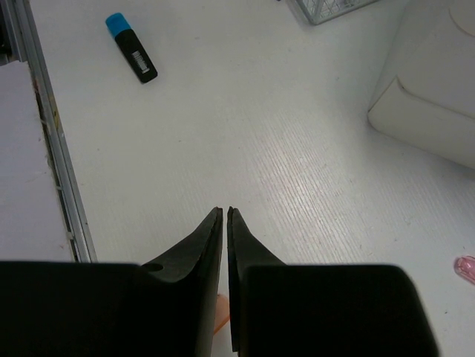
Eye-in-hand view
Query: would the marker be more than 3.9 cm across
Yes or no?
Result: no
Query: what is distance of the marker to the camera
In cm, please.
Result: Roughly 37.2 cm from the viewpoint.
